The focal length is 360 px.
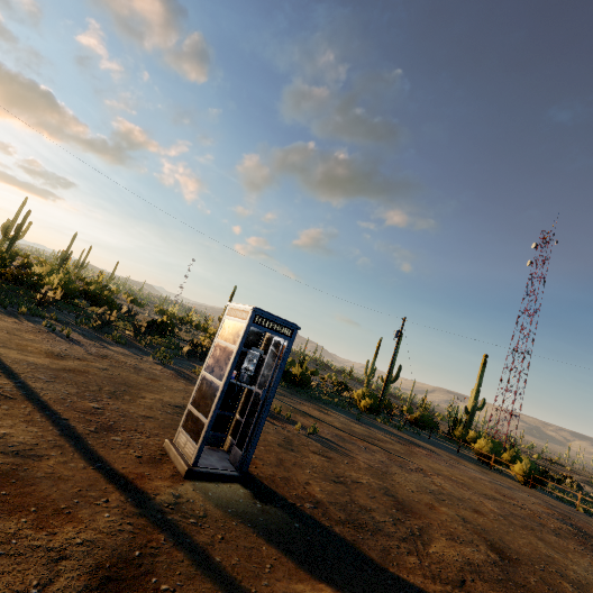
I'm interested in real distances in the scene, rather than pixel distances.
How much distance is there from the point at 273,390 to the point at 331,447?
6.07 meters

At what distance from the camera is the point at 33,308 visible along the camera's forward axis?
634 inches

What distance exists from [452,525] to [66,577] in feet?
24.6

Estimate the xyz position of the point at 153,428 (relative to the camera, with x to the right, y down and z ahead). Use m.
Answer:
(-2.72, 2.56, 7.04)

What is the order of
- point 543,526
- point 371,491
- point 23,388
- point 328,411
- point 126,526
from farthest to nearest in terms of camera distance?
point 328,411 → point 543,526 → point 371,491 → point 23,388 → point 126,526

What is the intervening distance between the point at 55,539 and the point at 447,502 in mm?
9312

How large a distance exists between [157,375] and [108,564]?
9.78 meters

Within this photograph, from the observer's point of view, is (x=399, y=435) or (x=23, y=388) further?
(x=399, y=435)

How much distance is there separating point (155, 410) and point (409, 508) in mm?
6042

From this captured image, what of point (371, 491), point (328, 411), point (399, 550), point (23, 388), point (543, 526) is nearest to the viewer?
point (399, 550)

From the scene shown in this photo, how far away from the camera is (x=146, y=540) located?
12.0 ft

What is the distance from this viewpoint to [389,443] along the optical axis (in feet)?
55.7

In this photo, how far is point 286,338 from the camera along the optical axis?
20.6ft

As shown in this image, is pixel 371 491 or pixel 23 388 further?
pixel 371 491

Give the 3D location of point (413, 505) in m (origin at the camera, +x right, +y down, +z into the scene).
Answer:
(2.71, 4.84, 8.17)

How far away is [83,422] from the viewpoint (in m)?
6.09

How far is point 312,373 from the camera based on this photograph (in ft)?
258

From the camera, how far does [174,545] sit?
3.74 metres

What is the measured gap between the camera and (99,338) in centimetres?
1573

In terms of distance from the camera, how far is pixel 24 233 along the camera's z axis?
44451 mm

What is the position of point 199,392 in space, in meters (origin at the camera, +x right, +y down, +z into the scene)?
(-1.64, 1.67, 6.25)

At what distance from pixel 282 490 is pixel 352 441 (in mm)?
7933

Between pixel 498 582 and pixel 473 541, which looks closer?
pixel 498 582
